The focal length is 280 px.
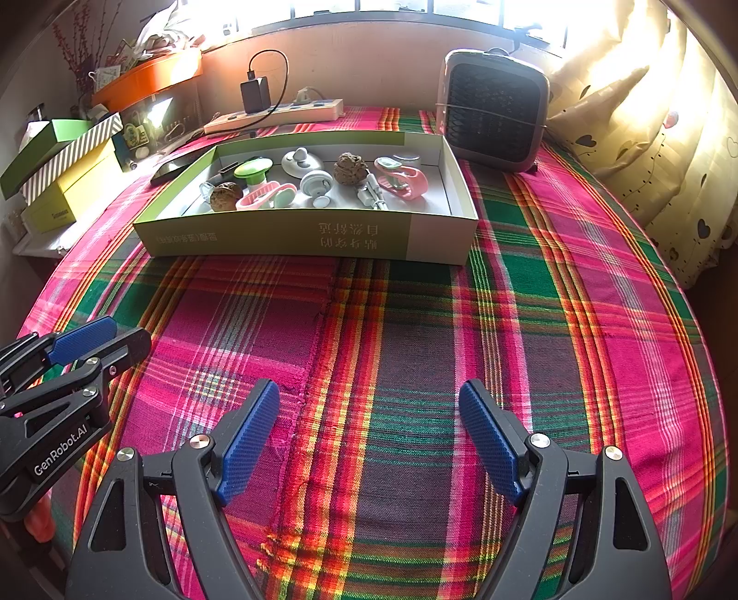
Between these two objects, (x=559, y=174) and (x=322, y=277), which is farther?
(x=559, y=174)

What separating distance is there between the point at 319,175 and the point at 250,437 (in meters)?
0.18

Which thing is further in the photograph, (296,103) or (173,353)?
(296,103)

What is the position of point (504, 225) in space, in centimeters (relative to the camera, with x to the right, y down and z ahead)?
(10.8, -6.6, 19.8)

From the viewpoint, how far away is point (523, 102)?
0.627 feet

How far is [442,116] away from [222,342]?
0.968ft

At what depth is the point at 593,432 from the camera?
10.0 centimetres

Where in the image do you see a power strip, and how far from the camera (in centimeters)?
(277, 116), 37.3 centimeters

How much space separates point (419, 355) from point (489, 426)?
0.06 metres

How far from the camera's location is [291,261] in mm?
172

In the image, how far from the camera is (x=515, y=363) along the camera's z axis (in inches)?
5.03

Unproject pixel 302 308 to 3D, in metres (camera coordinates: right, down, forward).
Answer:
(-0.034, -0.001, 0.150)

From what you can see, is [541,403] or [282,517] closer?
[282,517]

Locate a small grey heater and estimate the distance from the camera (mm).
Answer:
[494, 111], 212 mm

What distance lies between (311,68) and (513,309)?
600 millimetres

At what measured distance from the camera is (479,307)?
0.15 meters

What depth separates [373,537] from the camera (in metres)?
0.08

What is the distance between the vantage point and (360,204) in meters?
0.21

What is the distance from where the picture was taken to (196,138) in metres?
0.41
